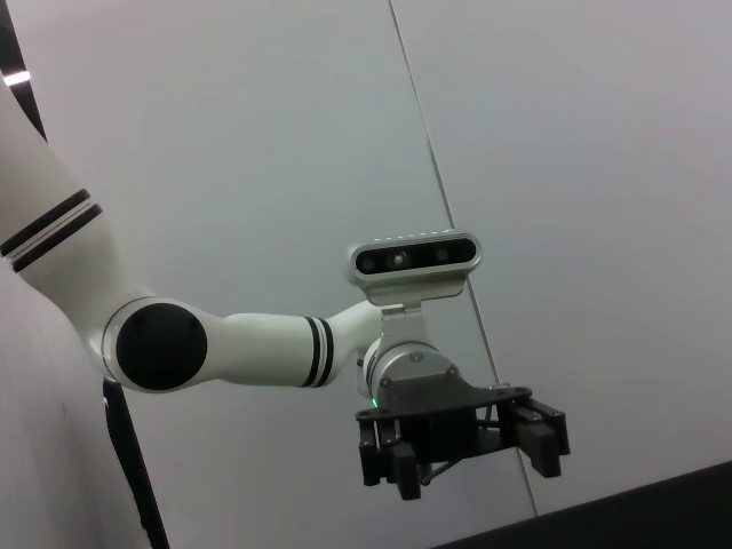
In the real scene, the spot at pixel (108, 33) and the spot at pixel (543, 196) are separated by 50.0 centimeters, point to point.
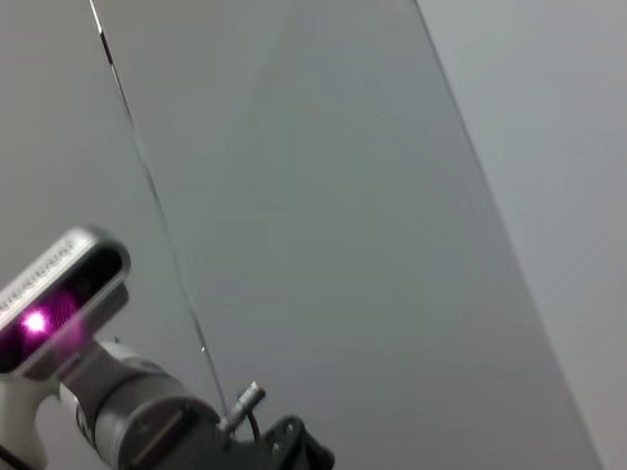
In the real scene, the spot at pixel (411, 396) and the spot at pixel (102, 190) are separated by 41.0 centimeters, point to point.
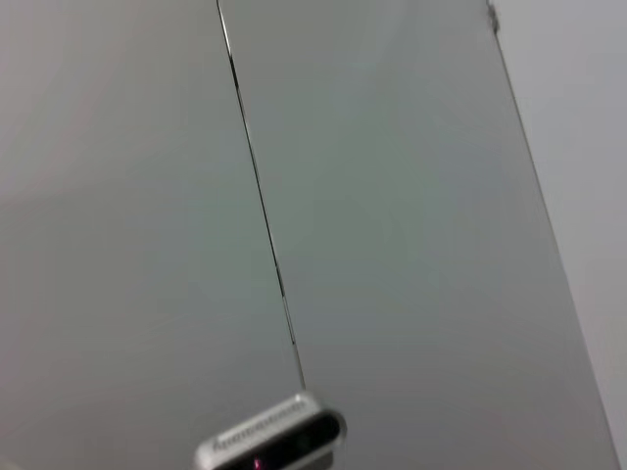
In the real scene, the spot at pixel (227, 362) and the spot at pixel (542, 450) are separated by 42.8 centimeters, point to point.
